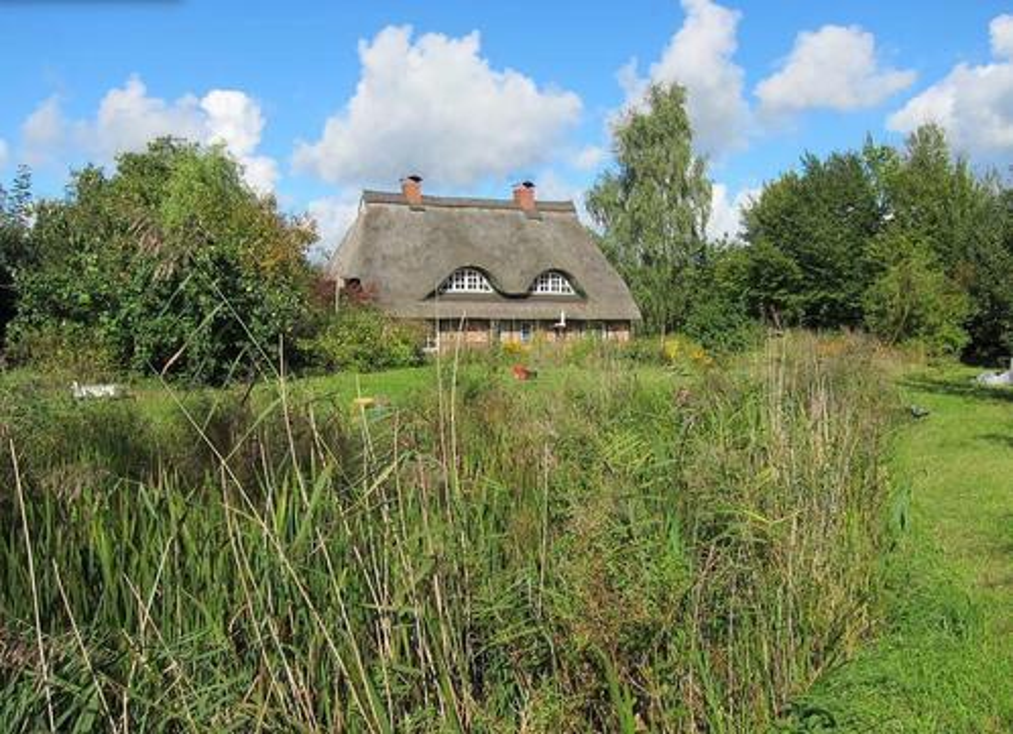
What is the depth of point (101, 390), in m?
7.12
